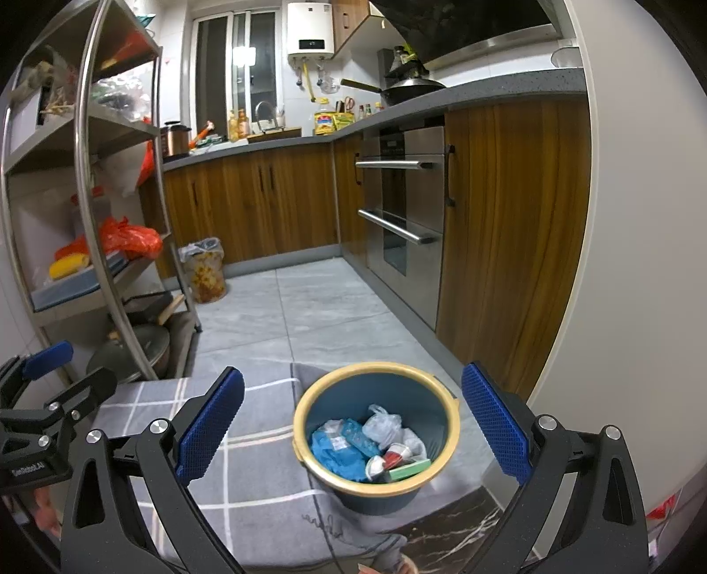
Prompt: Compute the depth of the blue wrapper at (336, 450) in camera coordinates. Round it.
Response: Roughly 16 in.

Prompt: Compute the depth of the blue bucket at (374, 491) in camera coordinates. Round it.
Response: Roughly 11 in.

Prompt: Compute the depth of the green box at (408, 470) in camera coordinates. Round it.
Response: Roughly 15 in.

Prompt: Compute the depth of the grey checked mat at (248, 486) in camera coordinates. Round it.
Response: Roughly 12 in.

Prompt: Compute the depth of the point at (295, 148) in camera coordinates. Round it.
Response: Roughly 55 in.

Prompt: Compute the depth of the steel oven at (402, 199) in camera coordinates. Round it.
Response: Roughly 34 in.

